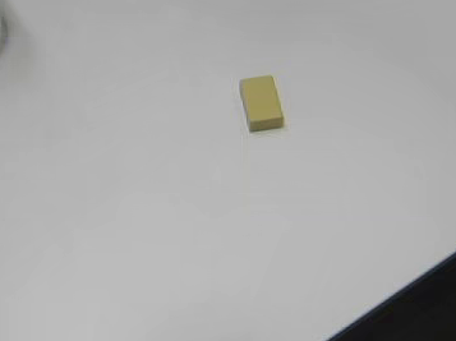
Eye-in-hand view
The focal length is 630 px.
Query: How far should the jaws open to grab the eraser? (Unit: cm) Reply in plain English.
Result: The eraser is roughly 2.3 cm across.
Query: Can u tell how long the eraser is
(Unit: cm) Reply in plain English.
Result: The object referred to as the eraser is roughly 3.4 cm long.
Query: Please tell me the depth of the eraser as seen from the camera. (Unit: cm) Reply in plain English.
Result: From the lens, the eraser is about 37.6 cm away.
